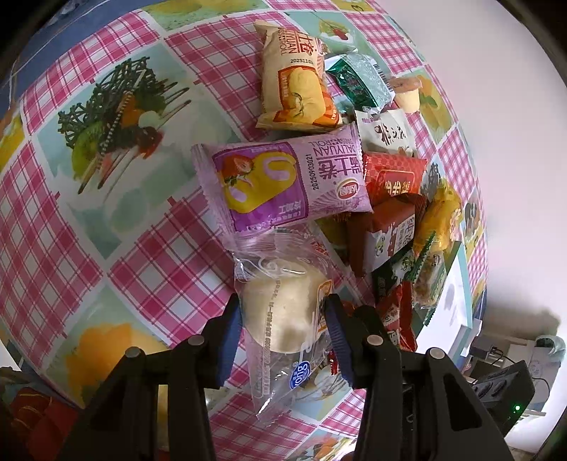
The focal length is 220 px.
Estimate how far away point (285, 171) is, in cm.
10.4
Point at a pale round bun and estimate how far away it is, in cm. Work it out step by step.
Pixel: (294, 307)
Opposite edges: (240, 297), (315, 311)
Size in pixels = √((315 − 240)² + (311 − 297)²) = 76 px
Physical size ≈ 4.0 cm
Depth = focal length × physical size ÷ size in pixels = 220 × 4.0 ÷ 76 = 11.6 cm
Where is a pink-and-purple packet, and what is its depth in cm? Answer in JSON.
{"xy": [257, 186], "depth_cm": 10.1}
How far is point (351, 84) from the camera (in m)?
0.147
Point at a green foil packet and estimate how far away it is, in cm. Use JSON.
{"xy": [355, 72], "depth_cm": 13.6}
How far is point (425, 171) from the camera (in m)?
0.223
